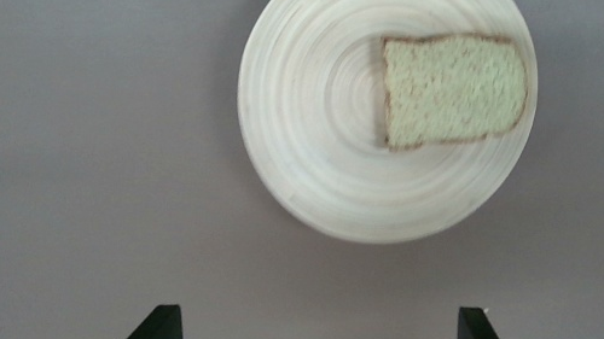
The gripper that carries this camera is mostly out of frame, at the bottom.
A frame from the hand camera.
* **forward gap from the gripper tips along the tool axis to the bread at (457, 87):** 32cm
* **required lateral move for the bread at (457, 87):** Right
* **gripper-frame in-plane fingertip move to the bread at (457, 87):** Right by 12cm, then up by 11cm
